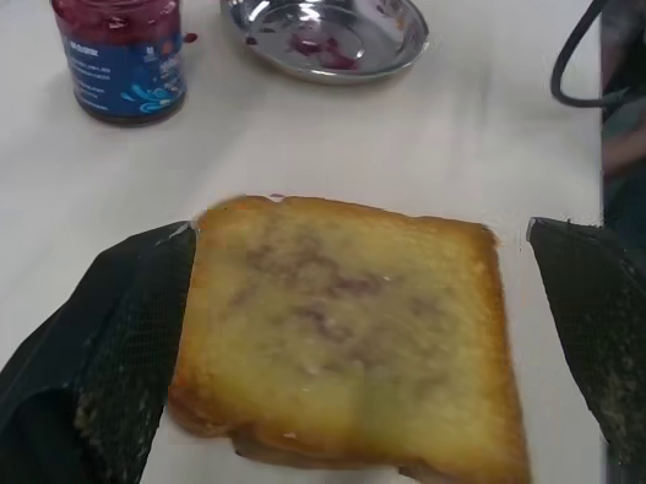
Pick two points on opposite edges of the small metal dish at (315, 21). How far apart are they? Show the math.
Physical size: about 13.7 cm
Edge pixels: (222, 5), (427, 42)
Size in pixels = sqrt((427 - 222)^2 + (42 - 5)^2) = 208 px
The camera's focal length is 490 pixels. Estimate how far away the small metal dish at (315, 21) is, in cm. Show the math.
Depth = focal length * physical size / size in pixels = 490 * 13.7 / 208 = 32.3 cm
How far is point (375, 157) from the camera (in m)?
0.275
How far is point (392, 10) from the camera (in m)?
0.353
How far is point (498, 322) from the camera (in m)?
0.197
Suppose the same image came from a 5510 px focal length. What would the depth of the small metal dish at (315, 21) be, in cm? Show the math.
Depth = focal length * physical size / size in pixels = 5510 * 13.7 / 208 = 362.9 cm
